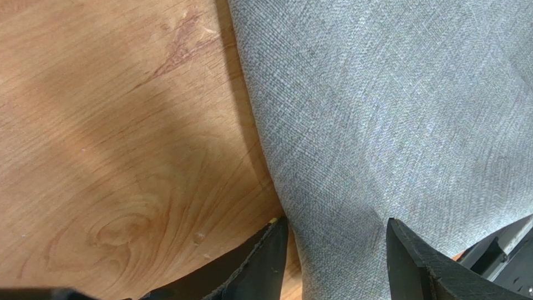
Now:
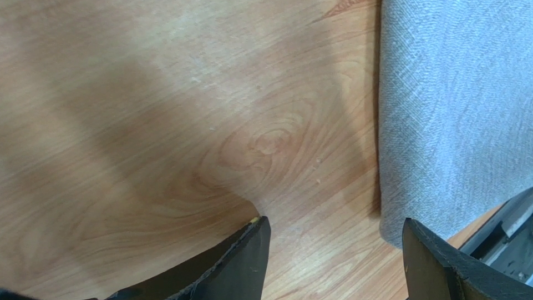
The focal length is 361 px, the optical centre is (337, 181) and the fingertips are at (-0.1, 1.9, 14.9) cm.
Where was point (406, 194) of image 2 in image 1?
[326, 253]
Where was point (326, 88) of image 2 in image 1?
[183, 156]
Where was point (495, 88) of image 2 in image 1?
[445, 114]
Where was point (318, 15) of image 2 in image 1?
[142, 77]
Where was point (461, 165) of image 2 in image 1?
[402, 216]
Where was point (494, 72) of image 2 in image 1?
[438, 97]
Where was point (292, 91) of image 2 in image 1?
[132, 170]
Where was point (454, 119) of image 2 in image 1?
[380, 163]
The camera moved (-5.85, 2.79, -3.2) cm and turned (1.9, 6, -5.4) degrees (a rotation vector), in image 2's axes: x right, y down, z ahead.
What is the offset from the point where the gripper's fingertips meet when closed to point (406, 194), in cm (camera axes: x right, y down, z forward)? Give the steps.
Match in image 1: (326, 253)
Lens distortion: small
With the camera's turn undone = (326, 253) rotated by (-1.9, -6, 5.4) degrees = (280, 263)
Shift in x = 280 − 406 = -126 px
Pixels from centre = 280 − 337 = -57 px
Depth = (focal length × move right − pixels from centre × move ahead) ÷ shift = (361 × (-5.85) − (-57) × (-3.2)) ÷ (-126) = (-2111.85 − 182.4) ÷ (-126) = -2294.25 ÷ (-126) = 18.2 cm
Right of the camera = (x − centre x) × depth ÷ focal length = (406 − 337) × 18.2 ÷ 361 = 3.5 cm
Down from the camera = (y − centre y) × depth ÷ focal length = (194 − 181) × 18.2 ÷ 361 = 0.7 cm
From the fingertips = (right, down, depth) − fingertips = (3.5, 0.7, 18.2) − (-0.1, 1.9, 14.9) = (3.6, -1.2, 3.3) cm
Between the fingers? no
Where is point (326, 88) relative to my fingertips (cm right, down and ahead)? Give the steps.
Match in image 1: (183, 156)
Lens distortion: small
With the camera's turn undone = (183, 156) rotated by (-1.9, -6, 5.4) degrees = (139, 150)
Shift in x = 139 − 326 = -187 px
Pixels from centre = 139 − 337 = -198 px
Depth = (focal length × move right − pixels from centre × move ahead) ÷ shift = (361 × (-5.85) − (-198) × (-3.2)) ÷ (-187) = (-2111.85 − 633.6) ÷ (-187) = -2745.45 ÷ (-187) = 14.7 cm
Right of the camera = (x − centre x) × depth ÷ focal length = (326 − 337) × 14.7 ÷ 361 = -0.4 cm
Down from the camera = (y − centre y) × depth ÷ focal length = (88 − 181) × 14.7 ÷ 361 = -3.8 cm
From the fingertips = (right, down, depth) − fingertips = (-0.4, -3.8, 14.7) − (-0.1, 1.9, 14.9) = (-0.3, -5.7, -0.2) cm
Between the fingers? no
